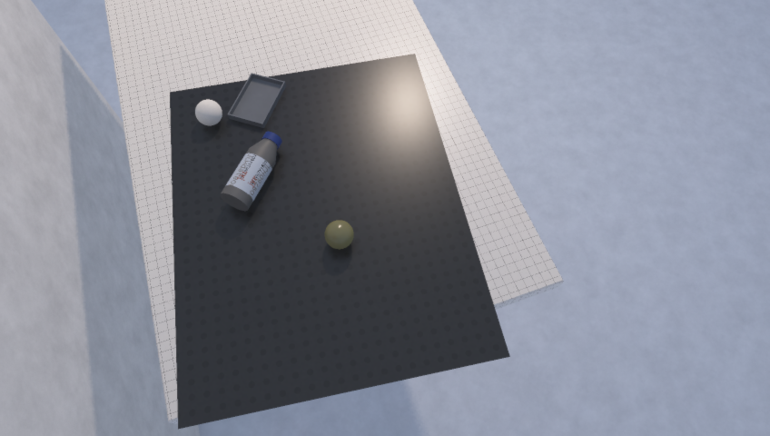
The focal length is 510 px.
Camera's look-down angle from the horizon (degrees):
64°
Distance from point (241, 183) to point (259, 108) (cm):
18.0 cm
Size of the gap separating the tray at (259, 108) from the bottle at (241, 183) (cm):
3.3 cm
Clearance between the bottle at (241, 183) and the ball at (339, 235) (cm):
12.4 cm
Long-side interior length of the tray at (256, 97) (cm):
9.2 cm
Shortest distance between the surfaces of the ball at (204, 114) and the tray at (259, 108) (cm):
0.8 cm
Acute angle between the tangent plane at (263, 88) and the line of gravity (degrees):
90°
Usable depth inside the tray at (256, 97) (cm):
1.0 cm
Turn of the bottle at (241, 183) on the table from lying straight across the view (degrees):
68°
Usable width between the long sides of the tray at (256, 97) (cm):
6.0 cm
